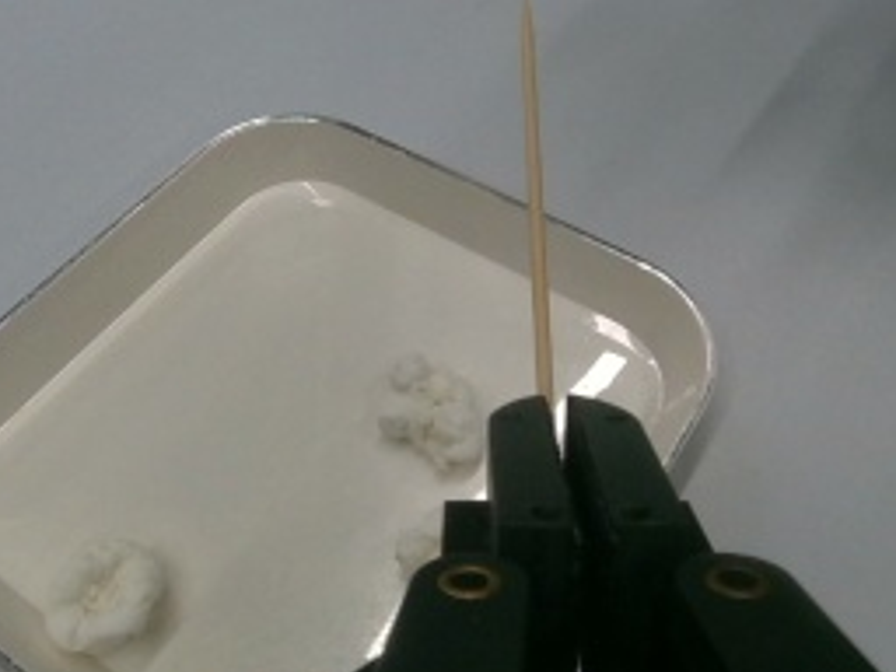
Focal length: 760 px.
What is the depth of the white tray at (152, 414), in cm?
17.0
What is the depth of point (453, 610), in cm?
6.7
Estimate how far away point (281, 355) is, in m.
0.194
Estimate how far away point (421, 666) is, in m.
0.060
